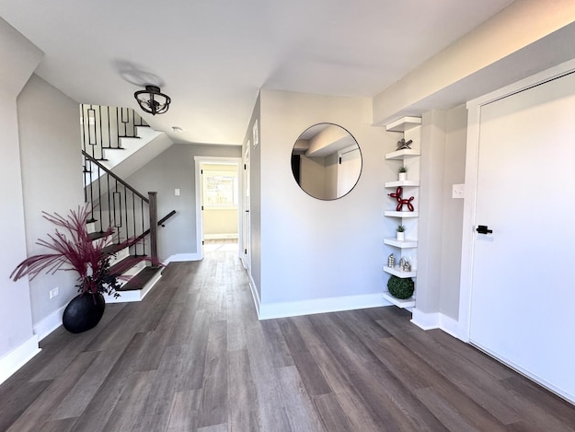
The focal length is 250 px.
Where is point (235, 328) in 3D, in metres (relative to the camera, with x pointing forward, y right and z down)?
(2.38, -0.50, 1.07)

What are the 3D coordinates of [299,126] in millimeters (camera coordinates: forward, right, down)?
(2525, 118, -896)

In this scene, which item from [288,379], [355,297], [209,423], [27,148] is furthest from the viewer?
[355,297]

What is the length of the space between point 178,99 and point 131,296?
231cm

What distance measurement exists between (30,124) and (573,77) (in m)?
3.87

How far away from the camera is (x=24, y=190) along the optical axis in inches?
78.3

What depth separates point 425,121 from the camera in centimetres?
238

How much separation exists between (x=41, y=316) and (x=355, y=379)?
2.64 m

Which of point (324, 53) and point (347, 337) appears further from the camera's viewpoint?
point (347, 337)

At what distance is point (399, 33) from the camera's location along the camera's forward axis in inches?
64.4

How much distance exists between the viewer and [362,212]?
9.06 feet

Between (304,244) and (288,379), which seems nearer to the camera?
(288,379)

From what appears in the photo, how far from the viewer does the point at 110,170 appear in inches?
150

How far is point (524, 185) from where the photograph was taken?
1.77 meters

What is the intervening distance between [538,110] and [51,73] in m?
3.72

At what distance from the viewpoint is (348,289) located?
2777 mm

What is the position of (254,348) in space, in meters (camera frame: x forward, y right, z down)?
(2.06, -0.27, 1.09)

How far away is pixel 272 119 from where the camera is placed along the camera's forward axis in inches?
96.9

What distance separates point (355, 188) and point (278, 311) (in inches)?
60.6

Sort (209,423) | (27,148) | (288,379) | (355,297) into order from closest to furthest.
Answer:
(209,423) < (288,379) < (27,148) < (355,297)

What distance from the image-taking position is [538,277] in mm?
1694

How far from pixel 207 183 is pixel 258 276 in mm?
5296

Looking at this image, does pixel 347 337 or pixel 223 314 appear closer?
pixel 347 337
